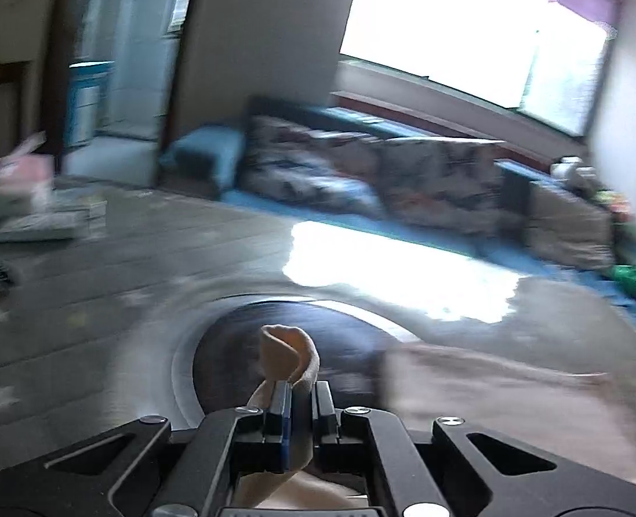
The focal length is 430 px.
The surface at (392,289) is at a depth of 51.6 cm.
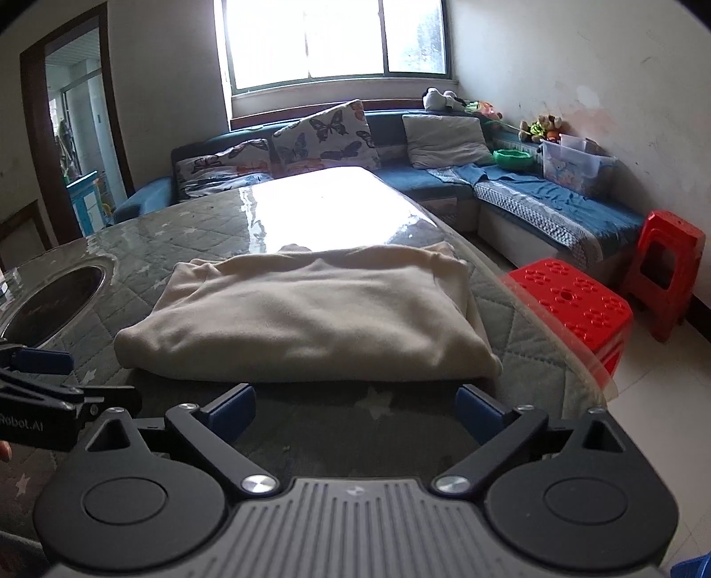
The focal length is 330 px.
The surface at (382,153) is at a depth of 202.8 cm.
